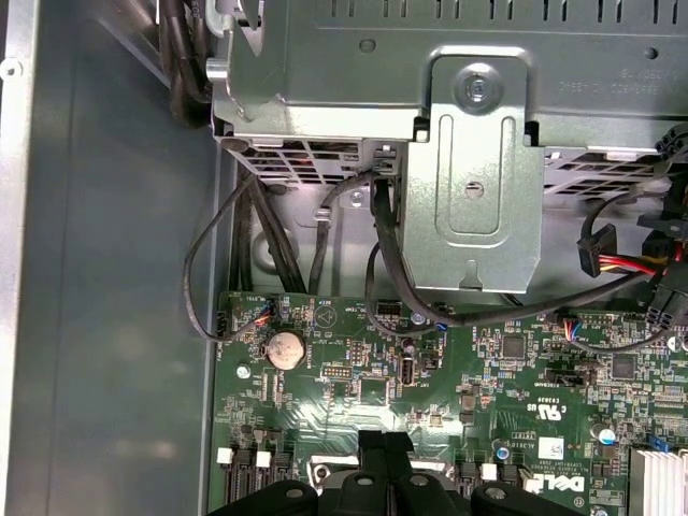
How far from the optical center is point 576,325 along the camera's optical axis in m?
0.208

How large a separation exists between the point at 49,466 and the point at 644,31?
0.234 meters

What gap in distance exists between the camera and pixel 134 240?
154 mm

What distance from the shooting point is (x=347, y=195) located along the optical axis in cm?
24.6

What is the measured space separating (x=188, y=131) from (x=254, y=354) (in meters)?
0.120

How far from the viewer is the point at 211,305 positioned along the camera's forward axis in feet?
0.756

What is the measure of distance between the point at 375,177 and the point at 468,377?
124 mm

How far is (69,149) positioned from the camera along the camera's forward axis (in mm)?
114

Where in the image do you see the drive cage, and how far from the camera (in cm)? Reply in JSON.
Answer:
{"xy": [478, 184], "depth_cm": 15.1}

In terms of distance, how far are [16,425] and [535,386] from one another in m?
0.223

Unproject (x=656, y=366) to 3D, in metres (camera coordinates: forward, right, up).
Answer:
(0.224, 0.166, -0.054)

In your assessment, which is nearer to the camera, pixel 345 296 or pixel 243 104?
pixel 243 104

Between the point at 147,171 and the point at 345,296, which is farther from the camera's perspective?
the point at 345,296

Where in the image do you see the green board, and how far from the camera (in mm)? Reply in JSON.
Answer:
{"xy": [452, 387], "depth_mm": 230}

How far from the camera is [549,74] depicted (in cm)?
15.0

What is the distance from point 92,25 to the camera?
122mm

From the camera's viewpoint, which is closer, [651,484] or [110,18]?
[110,18]

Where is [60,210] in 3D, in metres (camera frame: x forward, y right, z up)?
(0.110, -0.074, 0.014)

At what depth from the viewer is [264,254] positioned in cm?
25.2
